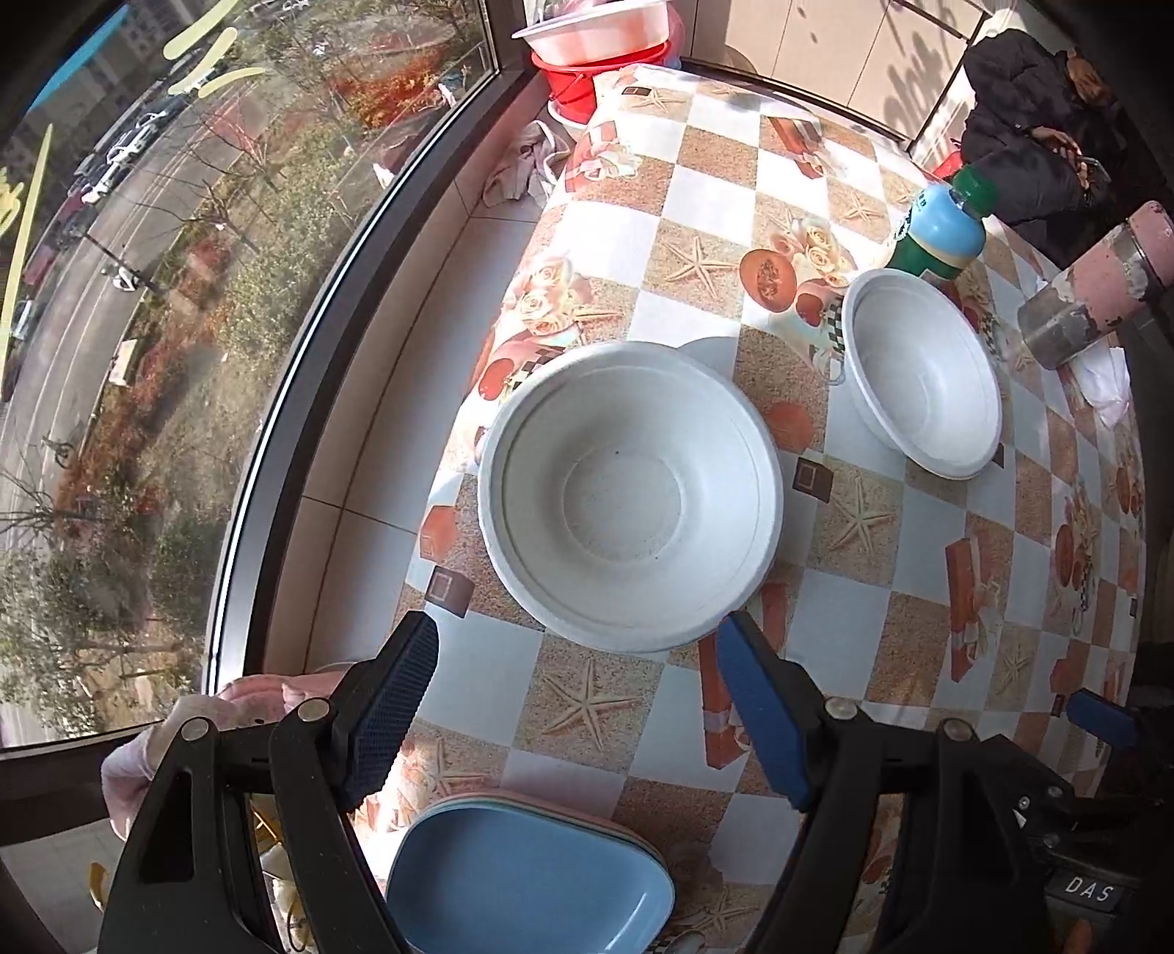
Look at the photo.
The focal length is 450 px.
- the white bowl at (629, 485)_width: 13.7 cm.
